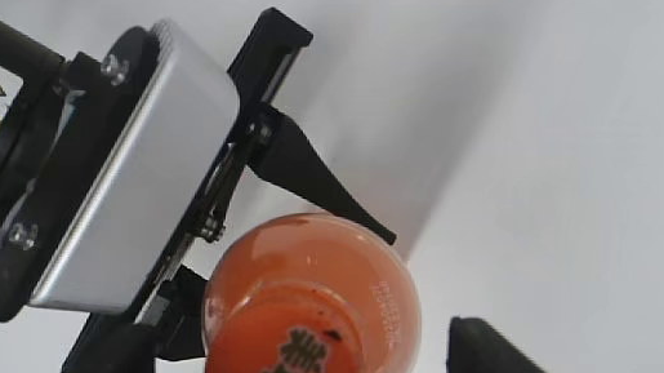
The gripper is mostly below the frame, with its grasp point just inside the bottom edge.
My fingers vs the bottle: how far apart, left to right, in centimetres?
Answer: Right: 0.2 centimeters.
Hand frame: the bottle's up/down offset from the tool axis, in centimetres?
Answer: Up: 1.1 centimeters.
